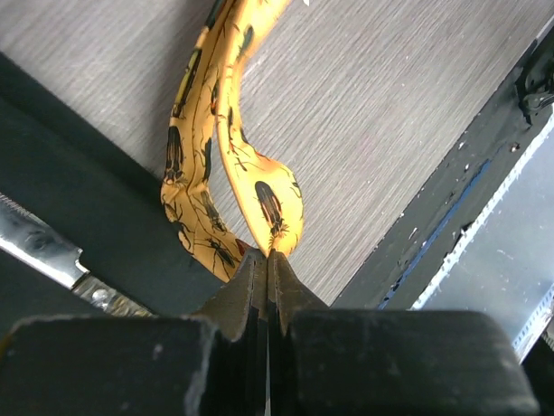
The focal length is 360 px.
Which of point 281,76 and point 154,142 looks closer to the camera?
point 154,142

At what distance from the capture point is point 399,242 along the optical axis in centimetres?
32.3

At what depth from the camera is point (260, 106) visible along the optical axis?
0.204m

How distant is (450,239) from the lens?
0.369 metres

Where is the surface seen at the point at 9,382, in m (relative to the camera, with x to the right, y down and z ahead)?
(-0.023, 0.015, 0.030)

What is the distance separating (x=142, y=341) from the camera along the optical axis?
0.032m

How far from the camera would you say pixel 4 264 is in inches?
5.90

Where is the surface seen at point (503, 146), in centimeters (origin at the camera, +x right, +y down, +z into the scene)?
(23.6, -6.5, 36.9)

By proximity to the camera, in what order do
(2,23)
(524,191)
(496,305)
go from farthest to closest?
(496,305) > (524,191) > (2,23)

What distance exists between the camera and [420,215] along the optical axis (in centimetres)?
32.9

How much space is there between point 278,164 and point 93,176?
0.272 feet

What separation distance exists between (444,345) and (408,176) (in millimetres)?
287

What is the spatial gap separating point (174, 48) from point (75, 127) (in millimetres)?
59

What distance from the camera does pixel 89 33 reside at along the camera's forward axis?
0.489 feet

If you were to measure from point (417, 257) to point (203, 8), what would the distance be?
286mm

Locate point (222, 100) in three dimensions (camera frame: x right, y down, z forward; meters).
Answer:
(-0.021, -0.042, 0.138)

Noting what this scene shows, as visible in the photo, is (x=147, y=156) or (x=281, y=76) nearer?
(x=147, y=156)

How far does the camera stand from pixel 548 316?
0.659 meters

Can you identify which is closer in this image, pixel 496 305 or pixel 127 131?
pixel 127 131

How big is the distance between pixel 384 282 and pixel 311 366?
0.317 metres

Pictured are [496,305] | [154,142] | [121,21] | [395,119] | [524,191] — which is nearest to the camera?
[121,21]

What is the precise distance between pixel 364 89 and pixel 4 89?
20.1cm

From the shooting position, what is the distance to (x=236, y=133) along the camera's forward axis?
0.145 meters
